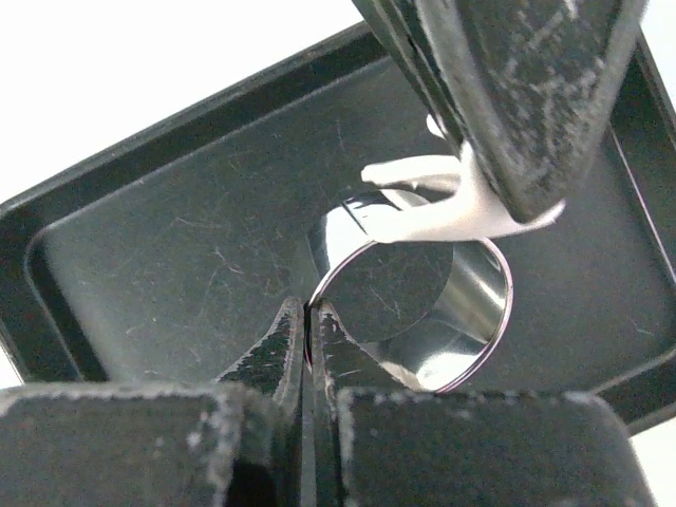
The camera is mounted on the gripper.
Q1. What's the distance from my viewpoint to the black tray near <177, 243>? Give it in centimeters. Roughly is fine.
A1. 24 cm.

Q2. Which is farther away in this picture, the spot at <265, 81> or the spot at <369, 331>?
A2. The spot at <369, 331> is the more distant one.

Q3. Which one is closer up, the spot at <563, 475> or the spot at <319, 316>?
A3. The spot at <563, 475> is closer.

